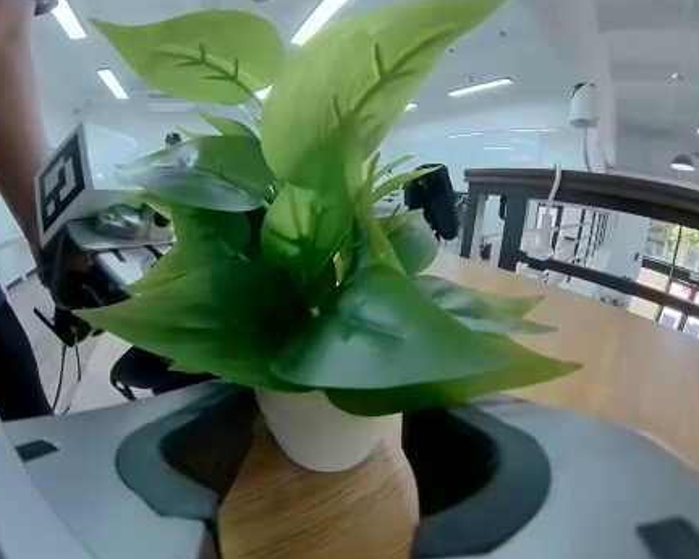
**Which one is less deep in the scene, the spot at pixel (251, 162) or the spot at pixel (123, 418)? Answer in a sentence.**
That would be the spot at pixel (123, 418).

**Based on this photo, what's the distance between the spot at pixel (220, 412) and the spot at pixel (251, 162)? No need to be exact. Tell me briefly.**
Around 0.10 meters.

**Need the camera-distance difference: the spot at pixel (447, 195) minus the spot at pixel (190, 417). No need to be exact. Answer in a sentence.**
It's 1.85 meters deeper.

**Between the spot at pixel (544, 256) and the spot at pixel (220, 412), what's closest to the camera? Tell me briefly.**
The spot at pixel (220, 412).

**Quick check: how far is the spot at pixel (544, 256) from the spot at pixel (190, 417)? No need to be exact. Tell me briefly.**
approx 0.79 meters

**What depth would a depth sensor at the camera report for the spot at pixel (141, 217)? No need to be exact. Tell me briefly.**
Around 0.15 meters.

